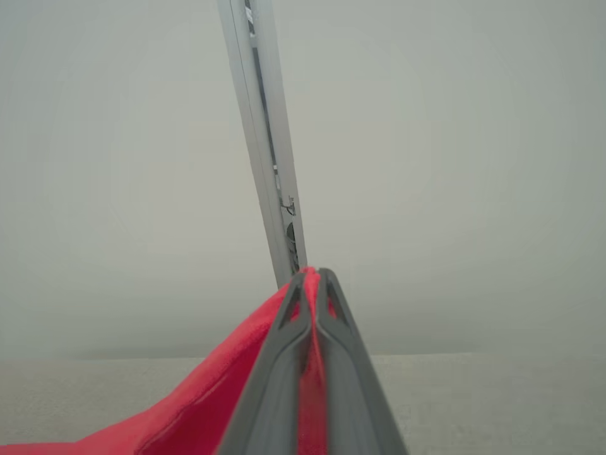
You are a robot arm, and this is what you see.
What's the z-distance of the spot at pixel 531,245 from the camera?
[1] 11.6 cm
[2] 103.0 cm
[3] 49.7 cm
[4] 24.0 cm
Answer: 3
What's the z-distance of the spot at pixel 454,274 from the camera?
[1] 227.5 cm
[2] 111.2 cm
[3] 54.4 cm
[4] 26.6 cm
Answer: 3
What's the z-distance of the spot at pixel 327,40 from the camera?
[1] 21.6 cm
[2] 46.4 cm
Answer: 2
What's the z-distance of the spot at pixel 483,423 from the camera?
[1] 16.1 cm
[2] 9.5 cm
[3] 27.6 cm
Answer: 3
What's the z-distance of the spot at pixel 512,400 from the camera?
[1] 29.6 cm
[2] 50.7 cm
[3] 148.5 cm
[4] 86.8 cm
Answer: 1
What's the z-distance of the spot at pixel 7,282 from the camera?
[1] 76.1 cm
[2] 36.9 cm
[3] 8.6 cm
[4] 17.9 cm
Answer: 1
